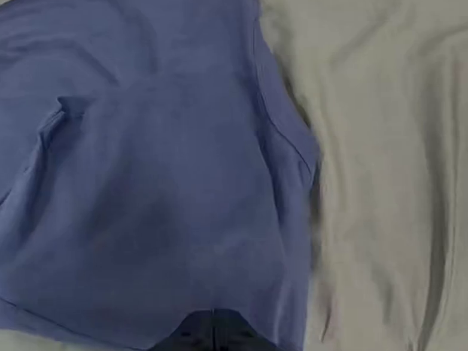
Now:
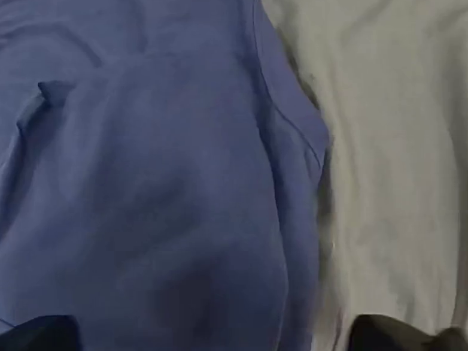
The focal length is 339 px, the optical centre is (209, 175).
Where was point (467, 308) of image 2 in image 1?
[438, 298]
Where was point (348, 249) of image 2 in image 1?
[335, 246]
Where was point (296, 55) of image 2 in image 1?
[291, 78]
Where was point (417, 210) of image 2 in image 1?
[395, 214]
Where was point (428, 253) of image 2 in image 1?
[405, 250]
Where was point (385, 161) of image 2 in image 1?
[367, 172]
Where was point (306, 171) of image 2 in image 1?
[300, 180]
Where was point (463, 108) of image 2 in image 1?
[438, 126]
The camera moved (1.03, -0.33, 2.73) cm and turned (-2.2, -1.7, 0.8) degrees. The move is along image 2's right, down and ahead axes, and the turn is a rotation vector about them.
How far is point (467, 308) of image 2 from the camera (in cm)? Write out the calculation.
Same point in image 1: (438, 298)
Lens distortion: too large to triangulate
Depth by eye: about 12.2 cm
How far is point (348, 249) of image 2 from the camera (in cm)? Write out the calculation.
Same point in image 1: (335, 246)
Lens distortion: too large to triangulate
Depth by eye: about 14.7 cm
